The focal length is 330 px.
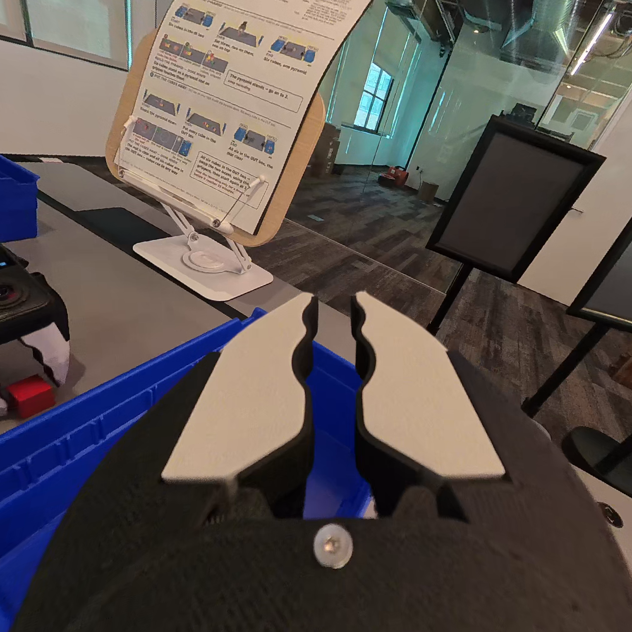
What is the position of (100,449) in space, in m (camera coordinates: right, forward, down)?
(-0.173, 0.284, 0.108)

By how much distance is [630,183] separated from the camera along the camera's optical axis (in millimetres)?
2831

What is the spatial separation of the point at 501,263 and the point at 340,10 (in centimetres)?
62.6

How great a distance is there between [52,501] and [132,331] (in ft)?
0.775

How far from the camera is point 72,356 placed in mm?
407

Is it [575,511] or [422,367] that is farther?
[422,367]

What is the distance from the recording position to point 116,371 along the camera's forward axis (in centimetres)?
40.7

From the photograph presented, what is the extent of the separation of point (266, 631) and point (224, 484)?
2.6 cm

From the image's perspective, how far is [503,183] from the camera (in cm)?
71.5

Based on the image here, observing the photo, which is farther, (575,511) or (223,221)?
(223,221)

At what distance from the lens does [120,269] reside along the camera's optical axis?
575 mm

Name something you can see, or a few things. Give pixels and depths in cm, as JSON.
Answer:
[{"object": "stand", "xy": [203, 260], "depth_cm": 64.6}]

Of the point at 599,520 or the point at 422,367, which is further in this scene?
the point at 422,367

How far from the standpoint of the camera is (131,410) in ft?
0.972

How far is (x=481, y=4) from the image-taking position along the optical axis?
4.482 metres

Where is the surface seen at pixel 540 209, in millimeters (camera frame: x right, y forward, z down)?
(512, 721, -243)

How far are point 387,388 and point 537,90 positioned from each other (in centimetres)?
665.9

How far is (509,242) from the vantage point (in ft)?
2.536
